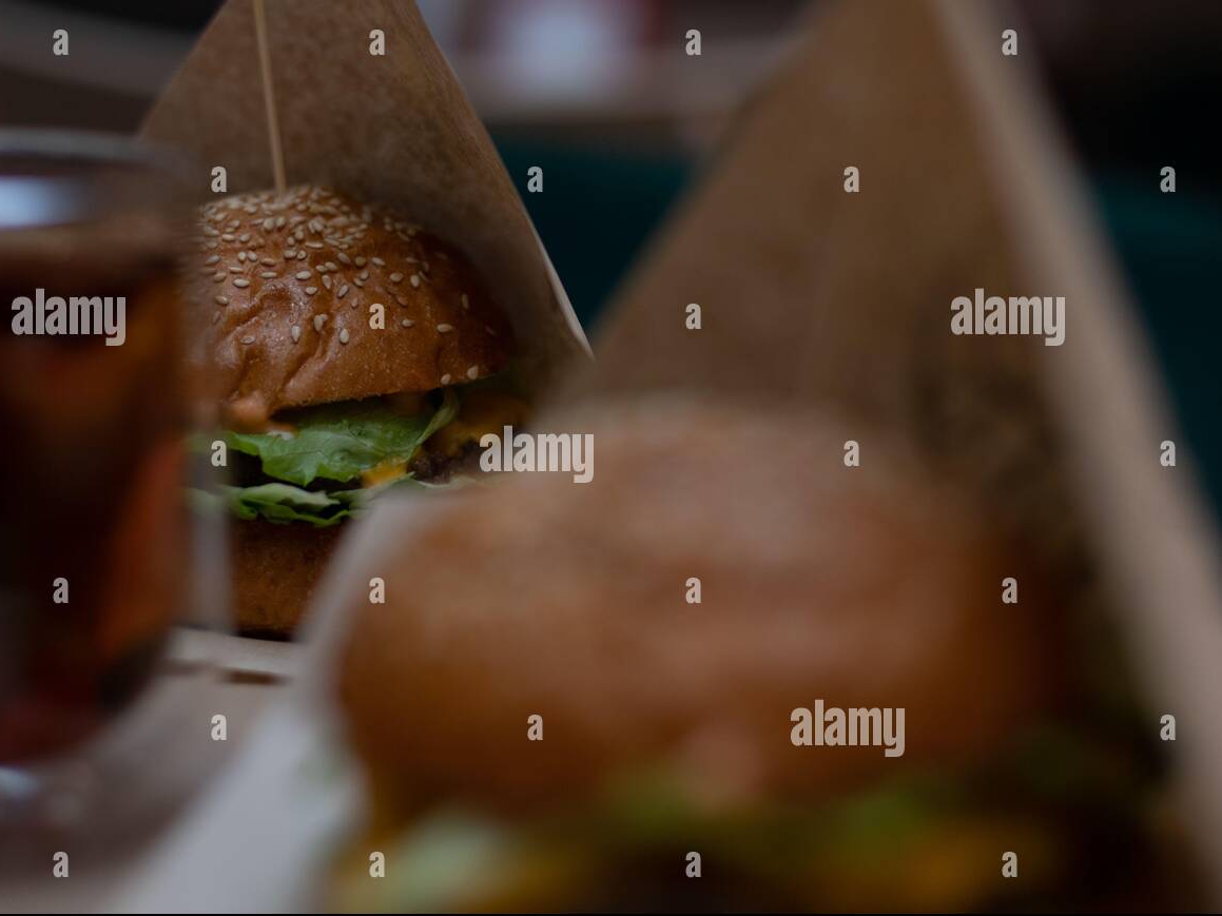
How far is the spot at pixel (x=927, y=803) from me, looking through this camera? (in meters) That's 0.348m.
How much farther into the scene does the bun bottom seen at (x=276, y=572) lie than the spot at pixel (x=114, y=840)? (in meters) Around 0.126m, I think.
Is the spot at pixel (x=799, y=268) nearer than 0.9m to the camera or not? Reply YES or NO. YES
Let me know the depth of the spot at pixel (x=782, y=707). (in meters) 0.345m, roughly.
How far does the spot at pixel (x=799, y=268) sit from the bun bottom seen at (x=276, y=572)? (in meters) About 0.196m.
